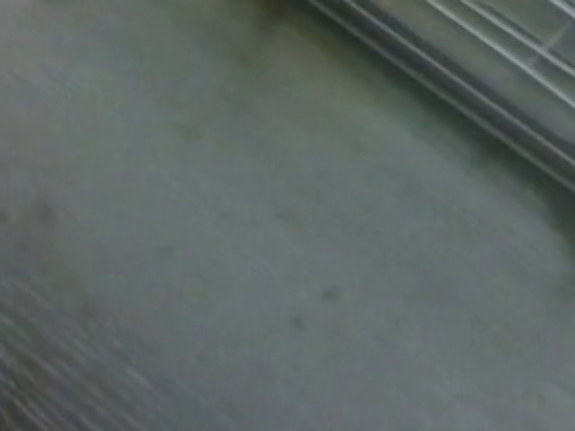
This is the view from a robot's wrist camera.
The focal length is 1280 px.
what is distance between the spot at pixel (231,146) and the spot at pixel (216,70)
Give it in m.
0.04
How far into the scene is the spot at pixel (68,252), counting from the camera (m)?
0.48
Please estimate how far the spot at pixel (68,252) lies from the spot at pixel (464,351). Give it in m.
0.15
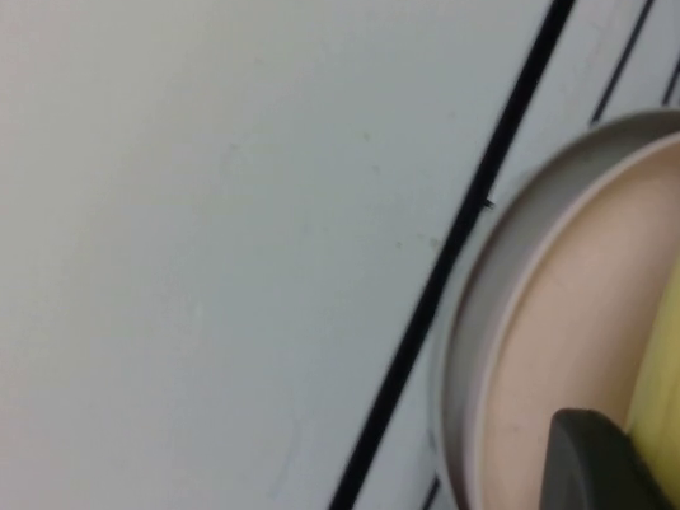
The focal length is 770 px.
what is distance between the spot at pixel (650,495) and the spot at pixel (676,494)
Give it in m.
0.02
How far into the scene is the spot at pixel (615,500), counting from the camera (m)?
0.09
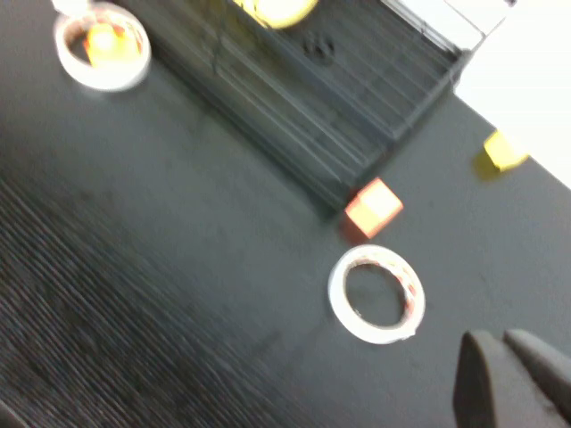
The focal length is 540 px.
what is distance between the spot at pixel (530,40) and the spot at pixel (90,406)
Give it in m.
0.62
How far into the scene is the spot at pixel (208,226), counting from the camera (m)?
0.54
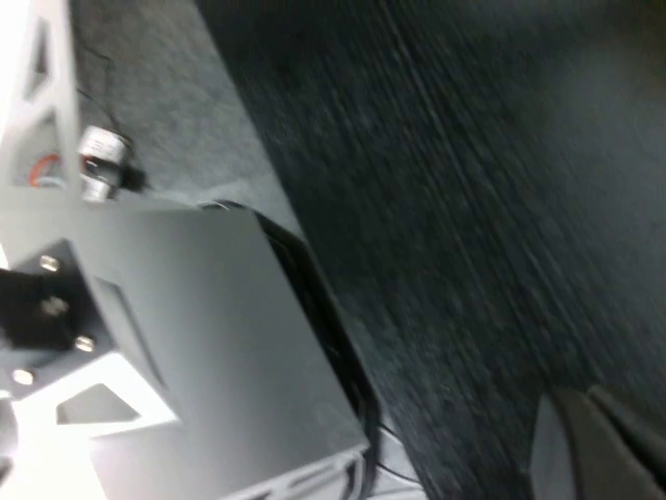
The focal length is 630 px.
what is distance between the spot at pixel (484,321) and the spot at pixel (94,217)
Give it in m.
0.40
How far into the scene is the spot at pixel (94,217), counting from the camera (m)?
0.62
